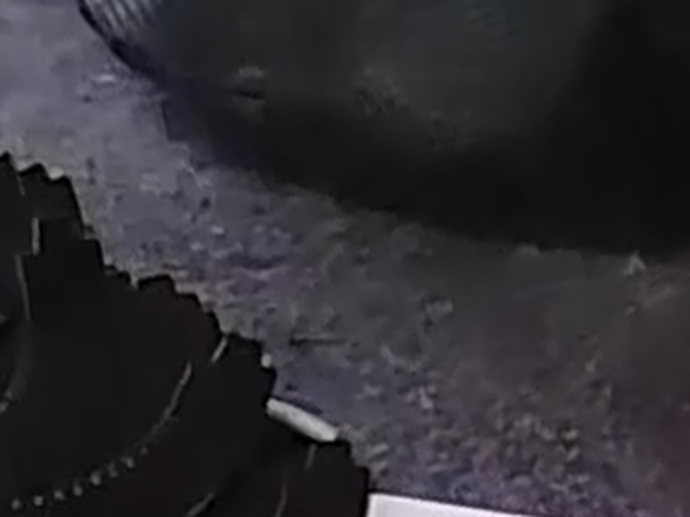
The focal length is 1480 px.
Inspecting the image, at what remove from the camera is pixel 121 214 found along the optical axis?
0.439 metres

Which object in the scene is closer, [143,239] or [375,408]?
[375,408]

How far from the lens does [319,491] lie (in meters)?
0.331

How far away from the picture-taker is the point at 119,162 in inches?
18.47

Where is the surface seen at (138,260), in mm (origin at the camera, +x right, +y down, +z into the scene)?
(-57, 0, 422)

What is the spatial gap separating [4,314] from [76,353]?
0.017m

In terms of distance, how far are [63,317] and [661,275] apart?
18.6 centimetres

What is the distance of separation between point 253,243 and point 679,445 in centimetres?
13.8

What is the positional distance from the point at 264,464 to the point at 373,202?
13.5 centimetres

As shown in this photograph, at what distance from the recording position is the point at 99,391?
319mm

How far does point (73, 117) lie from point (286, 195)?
78mm

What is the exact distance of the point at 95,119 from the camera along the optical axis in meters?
0.490

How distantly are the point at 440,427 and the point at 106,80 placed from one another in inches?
8.26

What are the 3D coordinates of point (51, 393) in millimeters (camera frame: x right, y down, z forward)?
(-60, 28, 313)

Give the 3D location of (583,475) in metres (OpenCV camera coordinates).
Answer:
(0.057, 0.052, 0.349)

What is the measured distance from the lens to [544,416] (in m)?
0.367

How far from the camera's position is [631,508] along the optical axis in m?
0.341

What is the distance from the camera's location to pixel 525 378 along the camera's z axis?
1.254ft

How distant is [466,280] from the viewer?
42.0 cm
